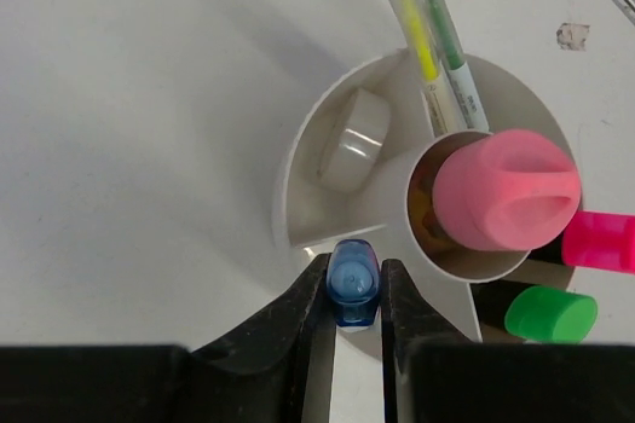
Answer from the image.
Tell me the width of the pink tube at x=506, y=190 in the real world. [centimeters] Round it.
Approximately 5 cm.

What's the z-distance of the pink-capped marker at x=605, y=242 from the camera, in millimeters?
Approximately 207 mm.

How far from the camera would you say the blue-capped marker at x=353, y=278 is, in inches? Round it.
Approximately 5 in.

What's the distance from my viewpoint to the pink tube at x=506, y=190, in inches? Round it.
Approximately 6 in.

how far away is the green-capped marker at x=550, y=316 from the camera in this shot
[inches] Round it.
Approximately 7 in.

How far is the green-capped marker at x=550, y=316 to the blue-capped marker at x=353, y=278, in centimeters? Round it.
Approximately 10 cm.

